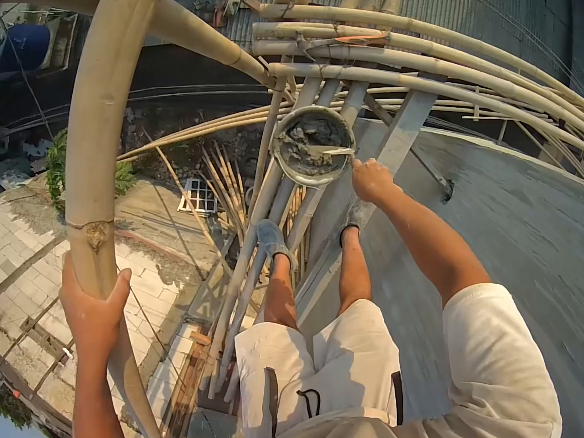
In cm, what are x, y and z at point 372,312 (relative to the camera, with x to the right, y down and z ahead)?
(22.9, 26.8, 70.4)

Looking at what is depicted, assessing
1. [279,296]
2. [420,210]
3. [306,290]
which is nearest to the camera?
[420,210]

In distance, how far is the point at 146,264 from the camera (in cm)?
341.3

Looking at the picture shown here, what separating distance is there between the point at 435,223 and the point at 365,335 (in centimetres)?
40.2

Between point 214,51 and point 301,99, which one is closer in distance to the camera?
point 214,51

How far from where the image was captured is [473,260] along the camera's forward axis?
0.292m

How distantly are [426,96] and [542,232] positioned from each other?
0.685m

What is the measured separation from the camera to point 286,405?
482mm

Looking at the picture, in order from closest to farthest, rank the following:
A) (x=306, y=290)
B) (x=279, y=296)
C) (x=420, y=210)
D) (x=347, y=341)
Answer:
(x=420, y=210) → (x=347, y=341) → (x=279, y=296) → (x=306, y=290)

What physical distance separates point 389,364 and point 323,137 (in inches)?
27.99

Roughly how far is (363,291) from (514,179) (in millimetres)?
704

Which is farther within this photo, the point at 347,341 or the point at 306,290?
the point at 306,290

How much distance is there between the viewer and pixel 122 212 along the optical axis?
4.257 m

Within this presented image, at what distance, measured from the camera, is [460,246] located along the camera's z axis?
0.308 metres

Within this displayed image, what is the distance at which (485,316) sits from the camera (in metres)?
0.215

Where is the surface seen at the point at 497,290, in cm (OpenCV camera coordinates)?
(24.0, 8.3, 23.4)

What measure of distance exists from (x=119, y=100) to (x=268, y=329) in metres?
0.693

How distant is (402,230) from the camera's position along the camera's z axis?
40.6cm

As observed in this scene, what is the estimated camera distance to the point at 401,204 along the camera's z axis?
420 mm

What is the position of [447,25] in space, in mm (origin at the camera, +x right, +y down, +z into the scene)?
(2706, -3510, 3167)

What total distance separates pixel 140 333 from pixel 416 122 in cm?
309.5

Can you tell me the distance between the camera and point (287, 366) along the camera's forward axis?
1.968ft

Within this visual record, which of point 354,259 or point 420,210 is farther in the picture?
point 354,259
